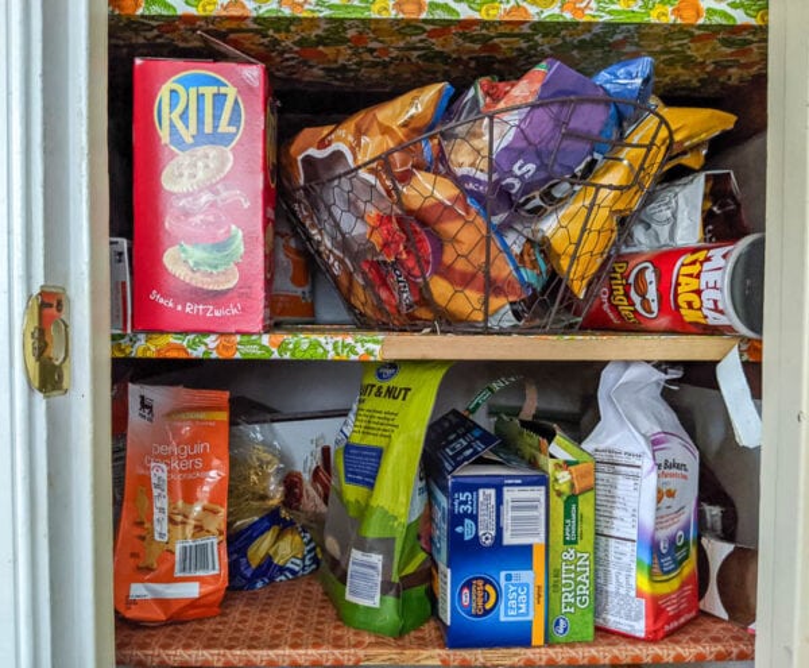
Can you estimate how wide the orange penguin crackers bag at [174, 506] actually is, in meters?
Approximately 0.084 meters.

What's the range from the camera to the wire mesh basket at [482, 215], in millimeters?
Approximately 757 millimeters.

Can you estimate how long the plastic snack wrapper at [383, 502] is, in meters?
Approximately 0.217 meters.

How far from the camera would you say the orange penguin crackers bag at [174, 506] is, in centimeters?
Approximately 79.2 centimeters.

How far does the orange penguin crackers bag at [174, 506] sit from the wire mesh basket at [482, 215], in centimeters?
Approximately 34.3 centimeters.

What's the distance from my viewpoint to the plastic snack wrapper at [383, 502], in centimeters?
Approximately 78.2 centimeters.

